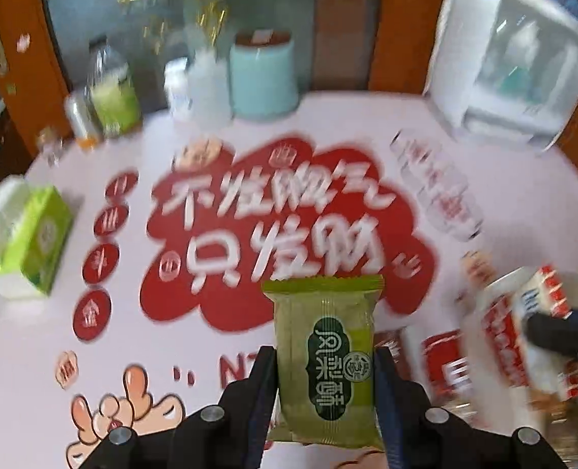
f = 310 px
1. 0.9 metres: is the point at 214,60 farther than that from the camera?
no
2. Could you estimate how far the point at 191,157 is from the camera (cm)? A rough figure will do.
About 44 centimetres from the camera.
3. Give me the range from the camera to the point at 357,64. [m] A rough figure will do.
It's 0.55 metres away.
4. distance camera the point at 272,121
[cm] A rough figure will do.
About 49 centimetres from the camera.
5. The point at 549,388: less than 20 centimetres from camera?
yes
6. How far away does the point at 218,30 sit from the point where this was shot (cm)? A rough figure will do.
46 centimetres or so.
